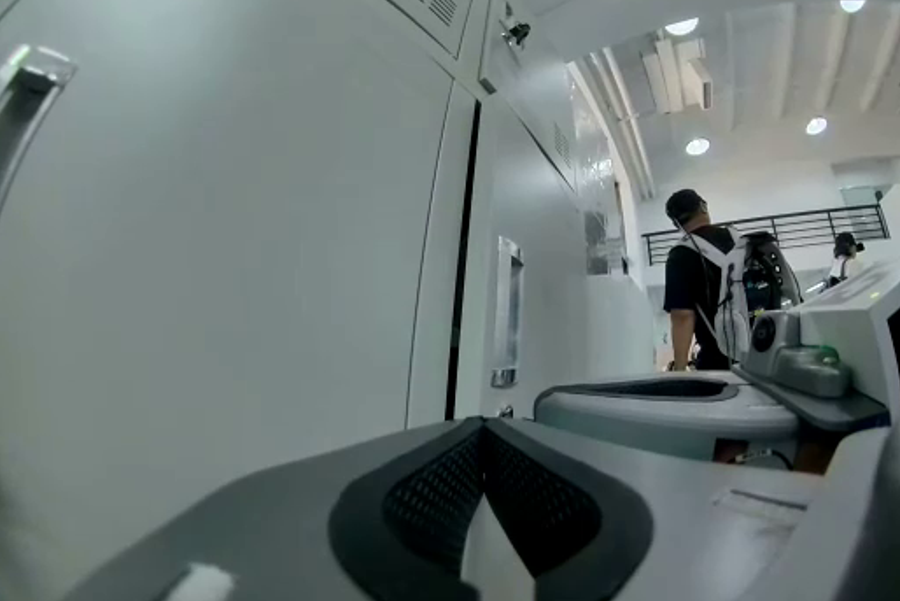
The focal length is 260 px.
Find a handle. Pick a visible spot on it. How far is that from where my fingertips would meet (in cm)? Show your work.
Where the fingertips would meet: at (503, 414), depth ≈ 11.0 cm
Handle: at (510, 260), depth ≈ 24.1 cm
Forward = object depth - fingertip depth = 24.1 - 11.0 = 13.1 cm
Right of the fingertips ≈ 1.5 cm
Down from the fingertips ≈ -8.3 cm
Straight-line distance = √(forward² + right² + down²) = √(13.1² + 1.5² + (-8.3)²) = 15.6 cm
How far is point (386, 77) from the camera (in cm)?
14.6
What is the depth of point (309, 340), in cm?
10.7
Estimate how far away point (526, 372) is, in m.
0.247
